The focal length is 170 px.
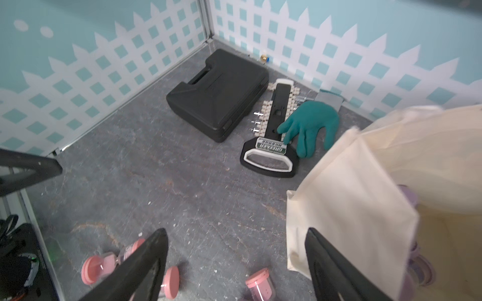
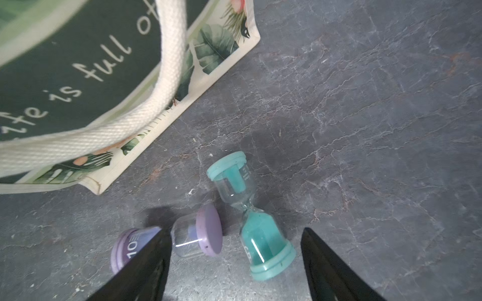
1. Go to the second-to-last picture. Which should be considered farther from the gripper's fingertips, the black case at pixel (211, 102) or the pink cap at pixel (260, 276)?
The black case
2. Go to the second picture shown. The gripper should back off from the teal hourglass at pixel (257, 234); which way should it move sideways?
Left
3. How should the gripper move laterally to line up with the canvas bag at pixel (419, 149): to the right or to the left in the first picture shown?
Right
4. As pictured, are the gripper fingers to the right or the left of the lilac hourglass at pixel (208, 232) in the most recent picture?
Right
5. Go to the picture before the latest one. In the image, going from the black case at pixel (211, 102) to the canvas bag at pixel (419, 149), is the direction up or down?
Down
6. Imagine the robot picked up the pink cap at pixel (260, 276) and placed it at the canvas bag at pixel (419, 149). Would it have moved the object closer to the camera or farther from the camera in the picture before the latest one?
Closer
